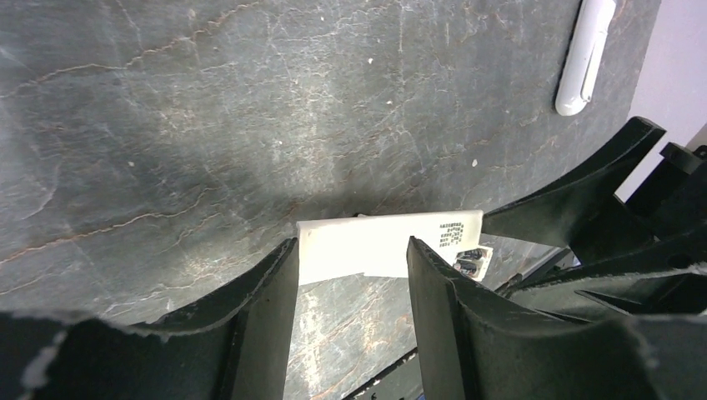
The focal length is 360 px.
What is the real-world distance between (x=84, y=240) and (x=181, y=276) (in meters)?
0.04

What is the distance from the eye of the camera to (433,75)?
0.710 feet

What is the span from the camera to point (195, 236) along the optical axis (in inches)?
5.66

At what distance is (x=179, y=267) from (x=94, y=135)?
0.06 meters

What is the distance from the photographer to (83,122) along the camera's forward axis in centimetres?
10.9

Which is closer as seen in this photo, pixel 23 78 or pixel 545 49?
pixel 23 78

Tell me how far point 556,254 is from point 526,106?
0.27 metres

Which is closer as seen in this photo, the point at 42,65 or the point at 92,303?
the point at 42,65

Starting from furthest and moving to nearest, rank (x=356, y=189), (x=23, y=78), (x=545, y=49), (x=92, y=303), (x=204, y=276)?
(x=545, y=49) > (x=356, y=189) > (x=204, y=276) > (x=92, y=303) > (x=23, y=78)

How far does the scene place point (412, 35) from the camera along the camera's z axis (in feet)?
0.64

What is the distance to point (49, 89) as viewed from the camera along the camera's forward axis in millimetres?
102

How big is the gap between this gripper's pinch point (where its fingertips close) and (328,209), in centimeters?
4.4

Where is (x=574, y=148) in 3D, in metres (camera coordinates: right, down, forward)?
(0.261, -0.063, 0.433)

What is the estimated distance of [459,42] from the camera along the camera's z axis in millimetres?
224

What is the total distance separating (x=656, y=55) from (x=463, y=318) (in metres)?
0.72

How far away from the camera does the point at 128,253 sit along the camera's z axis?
0.421 feet

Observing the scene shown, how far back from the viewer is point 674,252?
0.17 meters

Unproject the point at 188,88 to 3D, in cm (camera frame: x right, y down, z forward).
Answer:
(-6.0, -4.0, 12.7)

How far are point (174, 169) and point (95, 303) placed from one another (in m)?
0.05

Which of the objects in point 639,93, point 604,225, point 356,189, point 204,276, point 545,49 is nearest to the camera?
point 204,276

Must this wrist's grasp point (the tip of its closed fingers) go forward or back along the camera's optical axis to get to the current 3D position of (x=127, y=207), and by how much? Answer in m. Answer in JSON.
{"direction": "back", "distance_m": 0.025}

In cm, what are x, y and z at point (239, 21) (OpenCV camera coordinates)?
(-4.4, -6.6, 13.2)

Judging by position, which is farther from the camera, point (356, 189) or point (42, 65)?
point (356, 189)

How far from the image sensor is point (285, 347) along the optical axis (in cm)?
11.2

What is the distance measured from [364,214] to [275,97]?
0.285ft

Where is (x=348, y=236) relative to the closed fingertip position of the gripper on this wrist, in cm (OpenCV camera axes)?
(-0.3, -0.3, 2.1)

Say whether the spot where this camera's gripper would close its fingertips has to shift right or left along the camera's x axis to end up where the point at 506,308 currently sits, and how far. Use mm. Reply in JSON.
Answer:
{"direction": "right", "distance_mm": 35}
